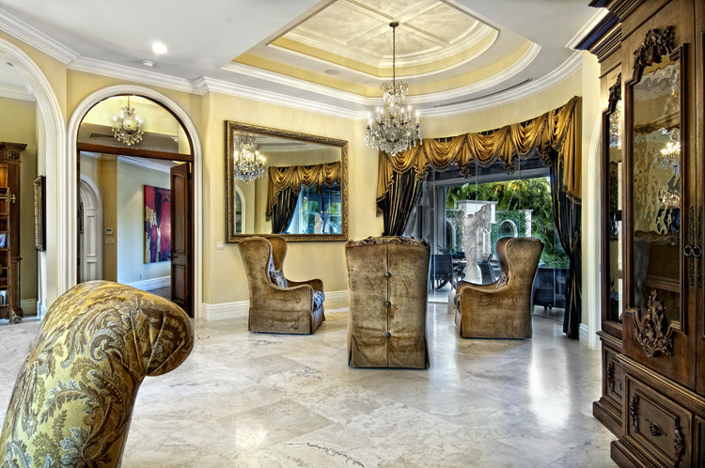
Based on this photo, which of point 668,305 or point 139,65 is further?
point 139,65

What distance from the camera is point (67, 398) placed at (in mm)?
893

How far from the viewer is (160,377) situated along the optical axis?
149 inches

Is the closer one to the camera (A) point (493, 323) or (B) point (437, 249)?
(A) point (493, 323)

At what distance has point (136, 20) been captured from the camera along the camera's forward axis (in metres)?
4.47

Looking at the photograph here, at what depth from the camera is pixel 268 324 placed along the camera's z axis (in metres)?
5.49

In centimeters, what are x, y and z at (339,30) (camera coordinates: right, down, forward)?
(-16, -255, 579)

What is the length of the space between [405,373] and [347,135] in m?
4.65

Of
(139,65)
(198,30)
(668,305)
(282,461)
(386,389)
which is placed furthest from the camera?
(139,65)

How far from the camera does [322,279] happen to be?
7.37m

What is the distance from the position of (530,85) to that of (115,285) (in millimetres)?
6248

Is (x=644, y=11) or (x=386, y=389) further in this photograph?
(x=386, y=389)

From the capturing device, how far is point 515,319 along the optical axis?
5184mm

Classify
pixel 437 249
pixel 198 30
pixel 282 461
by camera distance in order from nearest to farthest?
pixel 282 461 → pixel 198 30 → pixel 437 249

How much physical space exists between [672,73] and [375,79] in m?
5.26

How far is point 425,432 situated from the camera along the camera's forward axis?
2781 millimetres

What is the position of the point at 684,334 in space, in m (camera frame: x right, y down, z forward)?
(1.37, 0.41, 1.91)

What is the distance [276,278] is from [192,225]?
5.46 ft

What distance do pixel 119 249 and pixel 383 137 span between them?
22.6 ft

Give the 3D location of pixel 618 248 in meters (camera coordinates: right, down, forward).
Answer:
(1.67, 0.09, 2.90)

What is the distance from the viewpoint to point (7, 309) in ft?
20.6

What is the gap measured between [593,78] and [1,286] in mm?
7782

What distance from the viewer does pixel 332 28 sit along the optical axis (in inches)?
226
